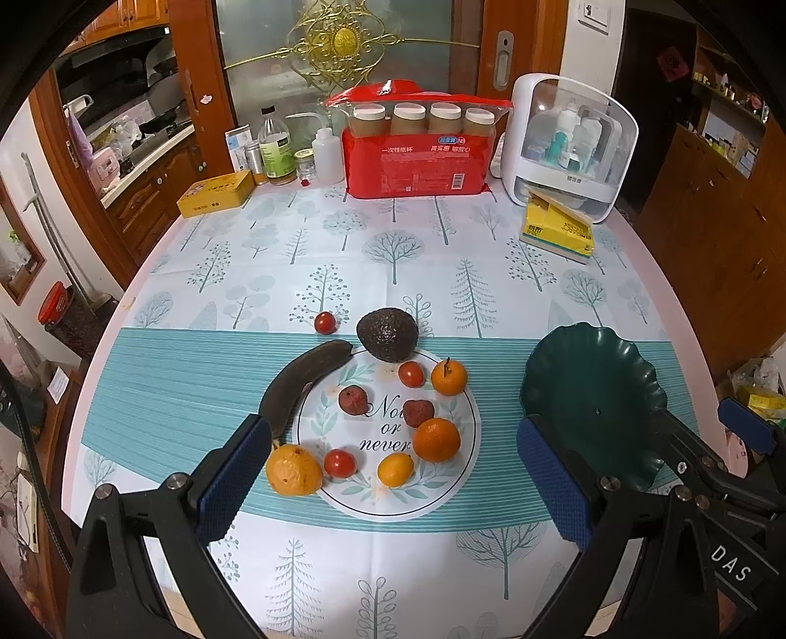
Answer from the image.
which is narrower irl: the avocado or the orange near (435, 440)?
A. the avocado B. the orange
B
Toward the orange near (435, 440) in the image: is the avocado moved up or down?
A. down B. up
A
